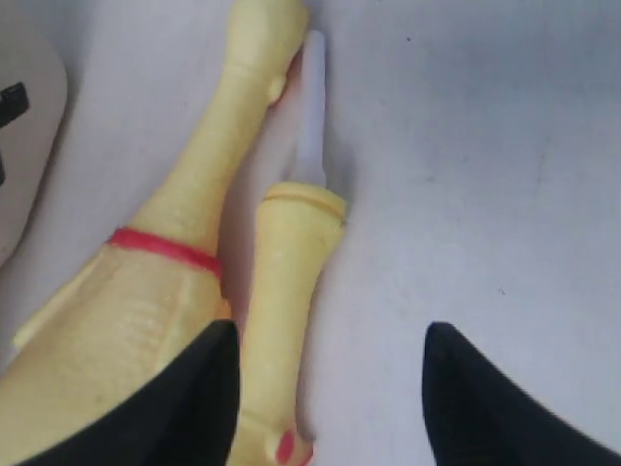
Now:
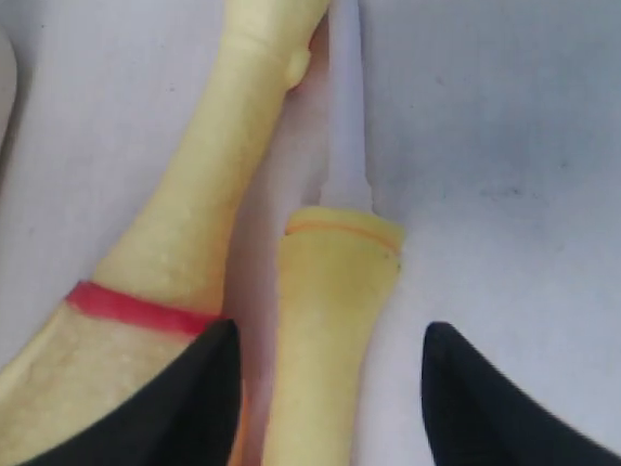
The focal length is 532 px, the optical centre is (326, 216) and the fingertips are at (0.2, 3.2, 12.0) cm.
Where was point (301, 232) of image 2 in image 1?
[275, 199]
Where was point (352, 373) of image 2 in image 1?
[305, 300]
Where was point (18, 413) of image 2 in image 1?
[74, 311]
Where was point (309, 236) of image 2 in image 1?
[280, 203]
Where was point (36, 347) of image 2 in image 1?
[87, 271]
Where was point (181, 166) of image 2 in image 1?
[191, 152]
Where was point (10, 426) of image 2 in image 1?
[67, 321]
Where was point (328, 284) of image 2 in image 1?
[292, 237]
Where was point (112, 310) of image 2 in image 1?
[141, 245]
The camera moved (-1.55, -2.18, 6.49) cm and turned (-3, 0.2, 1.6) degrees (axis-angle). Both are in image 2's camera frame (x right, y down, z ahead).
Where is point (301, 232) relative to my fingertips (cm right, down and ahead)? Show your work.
Match in image 1: (275, 199)
Lens distortion: small
Without the rotation = (275, 199) rotated by (3, -0.2, -1.6) degrees = (272, 173)
Disparity in y = 173 - 232 = -59 px
Pixels from centre = 173 - 216 = -43 px
Depth = (focal length * move down - pixels from centre * move ahead) / disparity = (532 * (-2.18) - (-43) * 6.49) / (-59) = (-1159.76 - (-279.07)) / (-59) = -880.69 / (-59) = 14.9 cm
Right of the camera = (x - centre x) * depth / focal length = (301 - 326) * 14.9 / 532 = -0.7 cm
Down from the camera = (y - centre y) * depth / focal length = (232 - 216) * 14.9 / 532 = 0.4 cm
Offset = (right, down, depth) - fingertips = (-0.7, 0.4, 14.9) - (0.2, 3.2, 12.0) = (-0.9, -2.8, 2.9) cm
Would closing now pinch that exact spot? no
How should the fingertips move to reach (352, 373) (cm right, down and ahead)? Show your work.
Match in image 1: (305, 300)
Lens distortion: small
Without the rotation = (305, 300) rotated by (3, -0.2, -1.6) degrees = (305, 272)
Disparity in y = 272 - 373 = -101 px
Pixels from centre = 272 - 216 = 56 px
Depth = (focal length * move down - pixels from centre * move ahead) / disparity = (532 * (-2.18) - 56 * 6.49) / (-101) = (-1159.76 - 363.44) / (-101) = -1523.2 / (-101) = 15.1 cm
Right of the camera = (x - centre x) * depth / focal length = (352 - 326) * 15.1 / 532 = 0.7 cm
Down from the camera = (y - centre y) * depth / focal length = (373 - 216) * 15.1 / 532 = 4.5 cm
Offset = (right, down, depth) - fingertips = (0.7, 4.5, 15.1) - (0.2, 3.2, 12.0) = (0.5, 1.3, 3.1) cm
Would closing now pinch that exact spot? no
